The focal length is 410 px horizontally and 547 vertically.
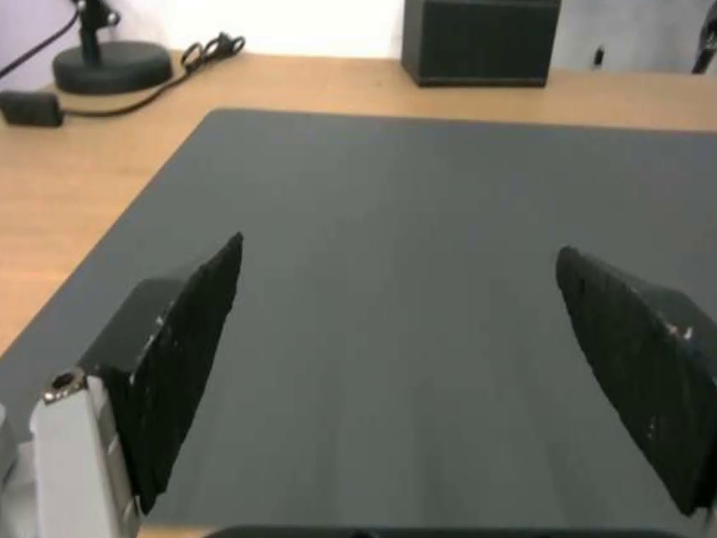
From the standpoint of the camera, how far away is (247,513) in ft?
0.568

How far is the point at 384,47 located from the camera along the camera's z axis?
716mm

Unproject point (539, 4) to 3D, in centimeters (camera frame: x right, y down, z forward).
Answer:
(25.4, -27.9, 56.9)

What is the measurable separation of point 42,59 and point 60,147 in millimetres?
399

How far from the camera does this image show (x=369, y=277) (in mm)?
283

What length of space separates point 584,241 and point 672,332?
26.6 cm

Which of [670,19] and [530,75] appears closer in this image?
[530,75]

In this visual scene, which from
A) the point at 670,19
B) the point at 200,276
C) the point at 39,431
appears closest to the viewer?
the point at 39,431

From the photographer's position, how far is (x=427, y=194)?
36.7cm

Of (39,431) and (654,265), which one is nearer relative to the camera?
(39,431)

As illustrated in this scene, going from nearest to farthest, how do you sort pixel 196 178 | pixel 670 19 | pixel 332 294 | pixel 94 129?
pixel 332 294, pixel 196 178, pixel 94 129, pixel 670 19

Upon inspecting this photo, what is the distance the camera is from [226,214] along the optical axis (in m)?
0.332

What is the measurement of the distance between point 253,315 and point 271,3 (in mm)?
575

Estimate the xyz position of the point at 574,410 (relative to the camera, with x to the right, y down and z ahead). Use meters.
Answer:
(0.113, 0.056, 0.215)

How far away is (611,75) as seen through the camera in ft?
2.243

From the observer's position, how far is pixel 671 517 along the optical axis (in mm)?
177

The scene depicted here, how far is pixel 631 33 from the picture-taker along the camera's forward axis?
2.768m

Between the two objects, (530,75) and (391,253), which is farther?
(530,75)

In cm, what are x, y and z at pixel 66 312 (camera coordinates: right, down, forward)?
(-17.7, 2.0, 25.1)

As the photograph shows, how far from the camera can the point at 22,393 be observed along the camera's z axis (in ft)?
0.687

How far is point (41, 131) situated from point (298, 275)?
35.9cm

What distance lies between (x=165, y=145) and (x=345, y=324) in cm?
28.7

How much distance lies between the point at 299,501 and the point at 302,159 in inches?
11.01
